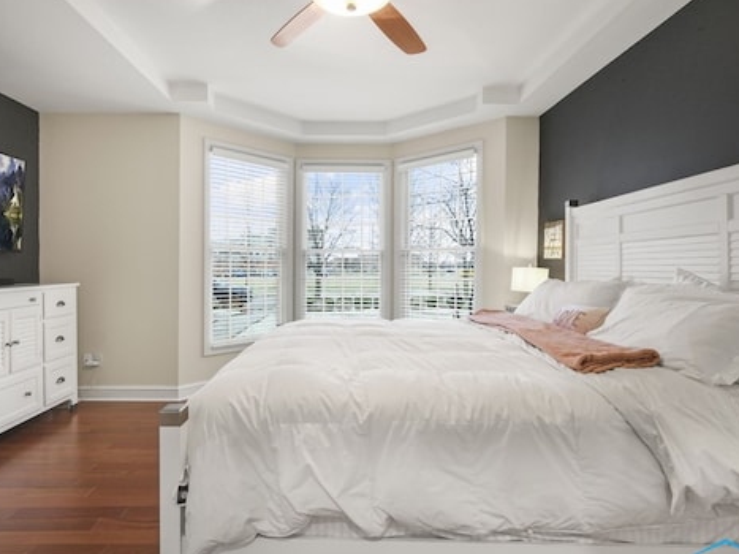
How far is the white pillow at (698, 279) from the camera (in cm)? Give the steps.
Edge pixels: (673, 278), (720, 286)
Real span ≈ 23.6 cm
Span in the image = √((720 − 673)² + (286 − 278)²) = 48 px
Focal length ≈ 480 px
Depth = focal length × real span ÷ span in the image = 480 × 23.6 ÷ 48 = 236.0 cm
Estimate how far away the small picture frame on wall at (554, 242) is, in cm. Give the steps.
Edge pixels: (553, 220), (552, 260)
Real span ≈ 33.4 cm
Span in the image = √((553 − 552)² + (260 − 220)²) = 40 px
Depth = focal length × real span ÷ span in the image = 480 × 33.4 ÷ 40 = 400.8 cm
